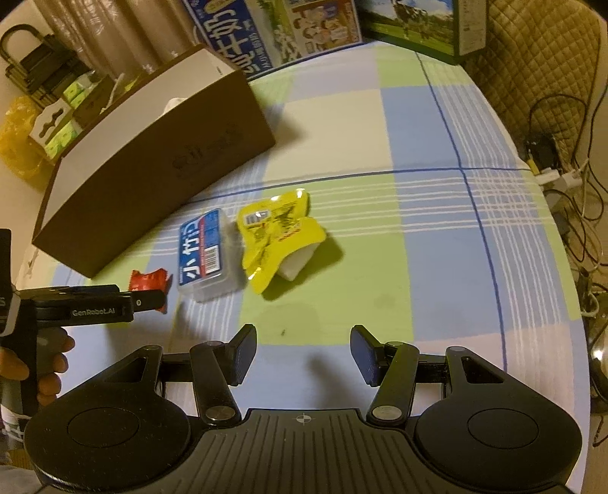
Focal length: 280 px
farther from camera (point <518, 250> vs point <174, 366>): point <518, 250>
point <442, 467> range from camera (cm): 3.8
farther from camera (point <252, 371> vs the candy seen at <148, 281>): candy seen at <148, 281>
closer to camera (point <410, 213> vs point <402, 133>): point <410, 213>
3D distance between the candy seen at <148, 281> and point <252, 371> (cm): 15.1
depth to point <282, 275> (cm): 24.1
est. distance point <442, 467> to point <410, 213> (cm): 23.8
